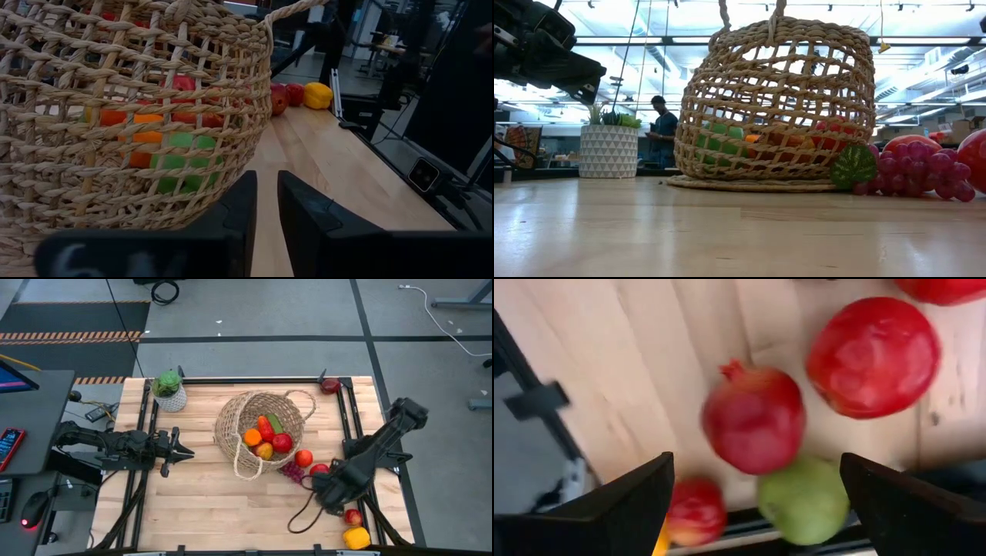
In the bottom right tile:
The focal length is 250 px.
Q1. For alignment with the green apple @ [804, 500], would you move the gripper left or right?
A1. right

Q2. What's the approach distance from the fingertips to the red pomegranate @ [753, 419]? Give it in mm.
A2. 44mm

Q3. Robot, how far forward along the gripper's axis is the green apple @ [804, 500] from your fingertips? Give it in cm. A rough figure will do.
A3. 6cm

